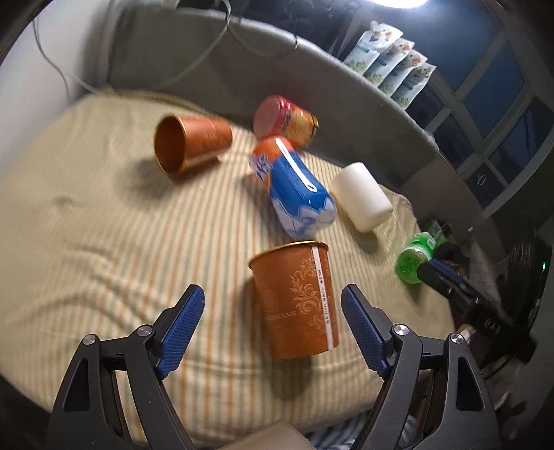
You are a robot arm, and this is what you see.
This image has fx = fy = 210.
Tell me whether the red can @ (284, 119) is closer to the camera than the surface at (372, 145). Yep
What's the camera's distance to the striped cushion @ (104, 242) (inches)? It's roughly 5.9 in from the lens.
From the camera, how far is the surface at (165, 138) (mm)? About 222 mm from the camera.
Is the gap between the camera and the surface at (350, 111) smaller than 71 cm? Yep
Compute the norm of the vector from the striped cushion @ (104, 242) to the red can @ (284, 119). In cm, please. About 30.8 cm apart.
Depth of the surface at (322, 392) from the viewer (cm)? It's roughly 15.8 cm from the lens.
